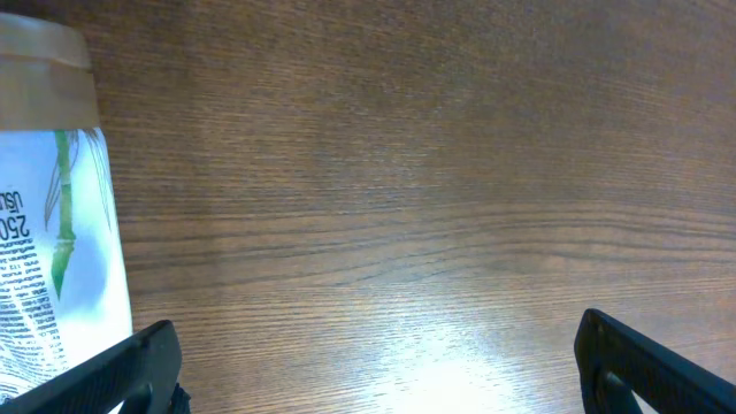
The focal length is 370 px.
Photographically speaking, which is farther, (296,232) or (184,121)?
(296,232)

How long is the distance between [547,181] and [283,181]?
14.8cm

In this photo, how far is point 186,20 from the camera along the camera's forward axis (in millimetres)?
137

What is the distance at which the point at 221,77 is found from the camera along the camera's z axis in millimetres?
144

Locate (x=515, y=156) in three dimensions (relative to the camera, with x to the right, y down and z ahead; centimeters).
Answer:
(7.9, -2.8, 20.2)

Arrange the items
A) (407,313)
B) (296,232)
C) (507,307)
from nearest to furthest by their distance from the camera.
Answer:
(296,232) < (407,313) < (507,307)

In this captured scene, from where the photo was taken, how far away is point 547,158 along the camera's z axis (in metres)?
0.210

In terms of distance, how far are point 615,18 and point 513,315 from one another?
0.181m

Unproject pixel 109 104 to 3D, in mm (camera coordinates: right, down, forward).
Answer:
(-93, -37, 133)

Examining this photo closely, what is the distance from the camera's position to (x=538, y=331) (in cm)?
23.0

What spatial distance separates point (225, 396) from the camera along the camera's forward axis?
16.6 centimetres

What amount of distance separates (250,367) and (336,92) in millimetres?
128

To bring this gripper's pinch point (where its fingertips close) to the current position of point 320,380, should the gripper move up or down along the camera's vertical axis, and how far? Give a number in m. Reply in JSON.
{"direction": "down", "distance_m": 0.050}

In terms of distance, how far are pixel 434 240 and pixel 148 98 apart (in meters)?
0.139

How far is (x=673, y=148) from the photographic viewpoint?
24.7 centimetres

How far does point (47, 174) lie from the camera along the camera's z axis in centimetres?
9.5

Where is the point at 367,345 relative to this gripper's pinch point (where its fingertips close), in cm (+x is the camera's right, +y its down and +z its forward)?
(0.0, 3.6, 9.3)

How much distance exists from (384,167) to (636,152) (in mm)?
174

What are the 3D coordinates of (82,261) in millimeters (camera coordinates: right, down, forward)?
(-81, 15, 105)

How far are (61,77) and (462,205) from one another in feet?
0.543

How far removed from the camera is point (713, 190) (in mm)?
271

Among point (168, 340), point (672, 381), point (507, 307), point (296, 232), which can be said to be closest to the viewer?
point (672, 381)

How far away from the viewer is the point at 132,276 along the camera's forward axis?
14.5cm

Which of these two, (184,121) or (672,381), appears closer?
(672,381)

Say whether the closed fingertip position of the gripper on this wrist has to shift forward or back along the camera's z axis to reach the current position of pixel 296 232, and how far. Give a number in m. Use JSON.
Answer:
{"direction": "forward", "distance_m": 0.070}

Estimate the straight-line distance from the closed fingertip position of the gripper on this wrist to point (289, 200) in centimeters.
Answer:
8.3
